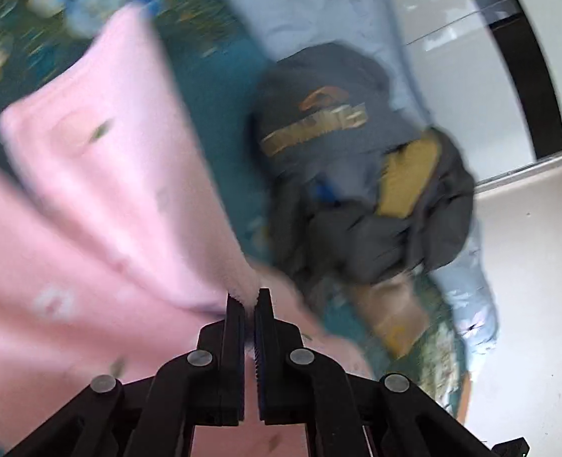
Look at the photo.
Prompt: What's the distance to the spot at pixel column 61, row 252 from the camera position, in centimetres? No need to be exact. Answer in JSON.
Response: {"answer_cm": 18}

Prompt: What's the distance to the spot at pixel column 418, row 377 from the camera position, in centimetres? No need to be exact. Answer in JSON.
Response: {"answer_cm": 62}

Prompt: What's the distance to the spot at pixel column 61, row 41 from the camera position, in centimetres? No need to be exact. Answer in JSON.
Response: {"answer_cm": 22}

Prompt: What's the distance to the spot at pixel column 358, row 148 from the camera position, in centimetres? No need to be exact. Answer in JSON.
Response: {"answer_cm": 38}

Prompt: What's the distance to the spot at pixel column 220, row 23 from the camera position, in centimetres? No need to be exact. Answer in JSON.
Response: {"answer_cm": 41}

Prompt: What's the distance to the spot at pixel column 499, row 254 from the camera position, in centimetres? No need to be exact. Answer in JSON.
Response: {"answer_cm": 180}

Prompt: How far do you reckon the spot at pixel column 499, row 254 is from the spot at pixel column 358, row 148, in centimetres? No need to be exact. Answer in JSON.
Response: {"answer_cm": 206}

